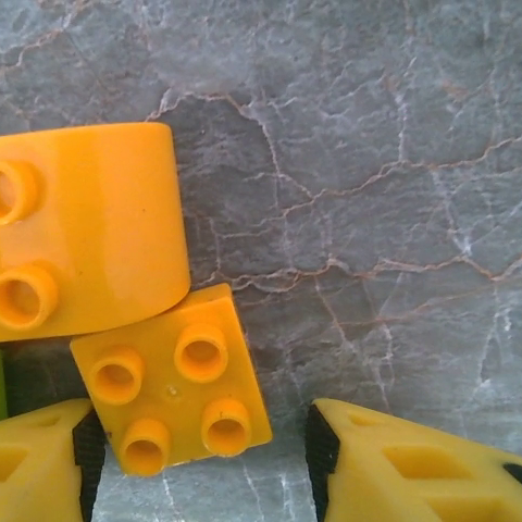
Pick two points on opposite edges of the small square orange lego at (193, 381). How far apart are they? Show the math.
True size ≈ 3.1 cm
Edges: (100, 418), (250, 359)
Apparent size = √((250 − 100)² + (418 − 359)²) = 161 px
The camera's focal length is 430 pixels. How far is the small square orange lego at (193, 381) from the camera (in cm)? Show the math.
Depth = focal length × true size / apparent size = 430 × 3.1 / 161 = 8.3 cm
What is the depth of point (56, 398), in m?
0.092
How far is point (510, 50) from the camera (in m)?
0.074
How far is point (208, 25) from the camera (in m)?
0.074
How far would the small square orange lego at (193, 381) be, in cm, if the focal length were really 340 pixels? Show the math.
Depth = focal length × true size / apparent size = 340 × 3.1 / 161 = 6.5 cm
